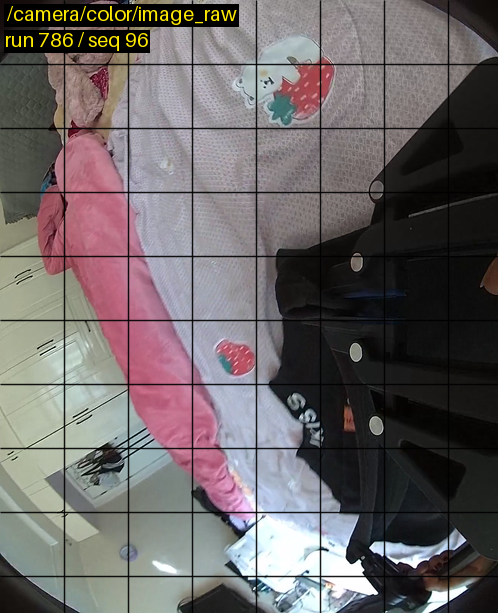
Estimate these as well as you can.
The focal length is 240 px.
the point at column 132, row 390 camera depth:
45 cm
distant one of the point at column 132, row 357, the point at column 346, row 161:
the point at column 132, row 357
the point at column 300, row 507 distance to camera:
40 cm
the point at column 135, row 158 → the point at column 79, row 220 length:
18 cm
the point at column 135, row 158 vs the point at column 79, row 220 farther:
the point at column 79, row 220
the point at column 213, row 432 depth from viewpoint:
49 cm
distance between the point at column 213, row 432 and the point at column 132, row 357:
26 cm
